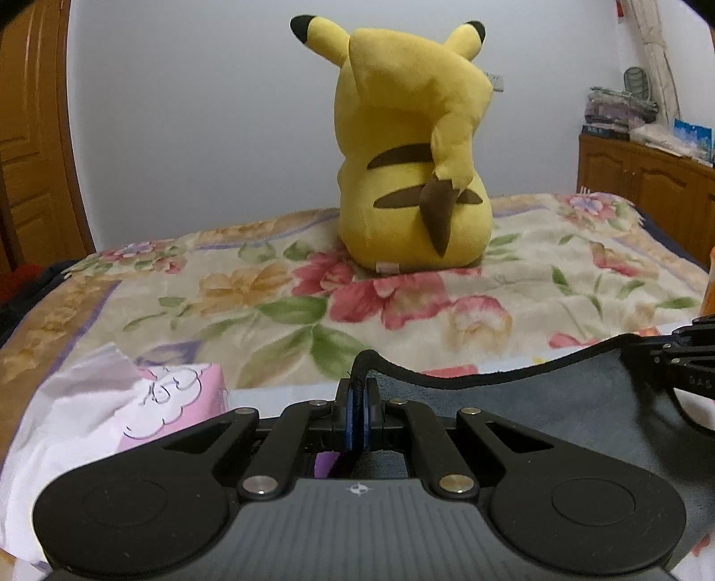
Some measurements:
**Question:** Is pixel (590, 121) at less than 0.8 metres from the camera? Return a boolean.
**Answer:** False

**Question:** Could you check if pixel (219, 182) is closer to the camera than 3 metres? Return a boolean.
**Answer:** True

**Question:** Pixel (384, 412) vs pixel (154, 208): is the first one nearer the camera? Return a boolean.
**Answer:** True

**Question:** i need the depth for pixel (267, 168)
Round it.
**Answer:** About 1.3 metres.

**Question:** How far is pixel (290, 145) from me, looking through this camera? Round it.
**Answer:** About 1.2 metres.

**Question:** If I drew a straight line from pixel (576, 290) to pixel (590, 121), how long would it be? Round it.
**Answer:** About 1.6 metres.

